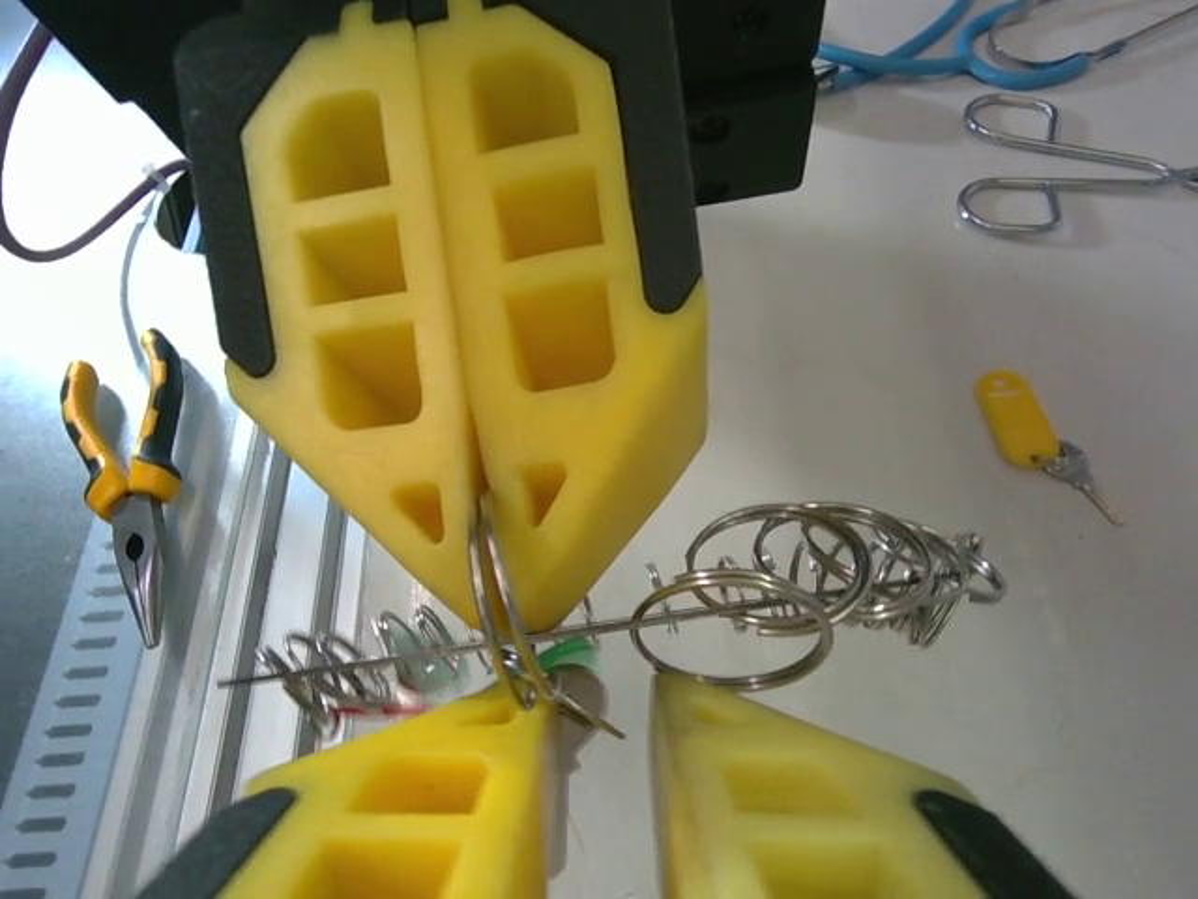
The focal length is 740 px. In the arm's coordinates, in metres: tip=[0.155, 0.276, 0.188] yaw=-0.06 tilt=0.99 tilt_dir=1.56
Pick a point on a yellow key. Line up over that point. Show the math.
Yellow key: pixel (1021, 412)
Going straight down, the gripper lands at: (642, 808)
Error right in the picture ~ 0.159 m
Error up in the picture ~ 0.146 m
Picture right, in the arm's axes = (cos(yaw), sin(yaw)) = (cos(-0.06), sin(-0.06)) = (0.998, -0.060)
Picture up, in the arm's axes = (-sin(yaw), cos(yaw)) = (0.060, 0.998)
Move = error right * picture right + error up * picture up = 0.159 * (0.998, -0.060) + 0.146 * (0.060, 0.998) = (0.167, 0.136) m
Target = tip + move = (0.155, 0.276) + (0.167, 0.136) = (0.322, 0.412) m
Distance to move = sqrt(0.167**2 + 0.136**2) = 0.215 m
Lined up already (within 0.02 m)? 0.215 >= 0.02, so no
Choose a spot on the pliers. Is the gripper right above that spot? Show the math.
Pliers: pixel (122, 469)
Going straight down, the gripper lands at: (642, 808)
Error right in the picture ~ -0.224 m
Error up in the picture ~ 0.131 m
Picture right, in the arm's axes = (cos(yaw), sin(yaw)) = (cos(-0.06), sin(-0.06)) = (0.998, -0.060)
Picture up, in the arm's axes = (-sin(yaw), cos(yaw)) = (0.060, 0.998)
Move = error right * picture right + error up * picture up = -0.224 * (0.998, -0.060) + 0.131 * (0.060, 0.998) = (-0.216, 0.144) m
Target = tip + move = (0.155, 0.276) + (-0.216, 0.144) = (-0.061, 0.420) m
Distance to move = sqrt((-0.216)**2 + 0.144**2) = 0.260 m
Lined up (within 0.02 m)? 0.260 >= 0.02, so no
